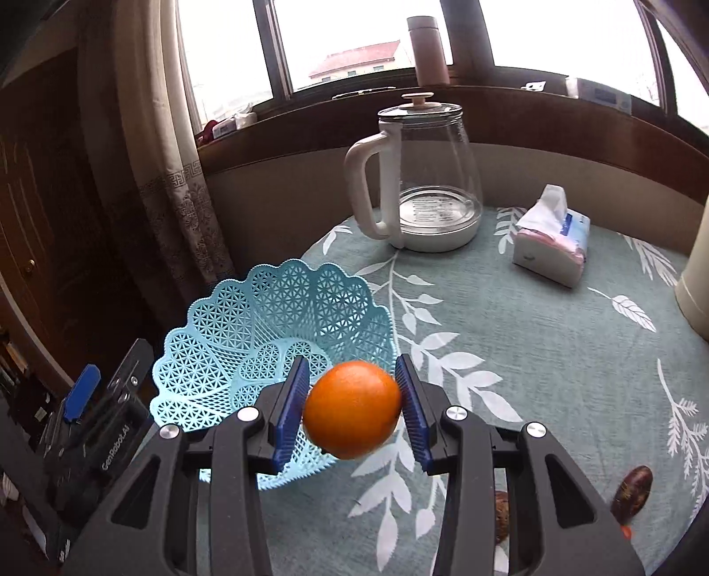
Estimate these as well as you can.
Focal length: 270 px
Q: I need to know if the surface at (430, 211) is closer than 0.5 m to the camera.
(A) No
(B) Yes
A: B
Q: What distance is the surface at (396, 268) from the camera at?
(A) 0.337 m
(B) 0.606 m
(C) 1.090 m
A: A
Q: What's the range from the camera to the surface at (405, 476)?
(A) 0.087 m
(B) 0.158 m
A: B
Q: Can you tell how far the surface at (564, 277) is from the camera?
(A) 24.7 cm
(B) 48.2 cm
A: A
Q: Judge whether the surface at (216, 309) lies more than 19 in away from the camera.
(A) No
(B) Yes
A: A
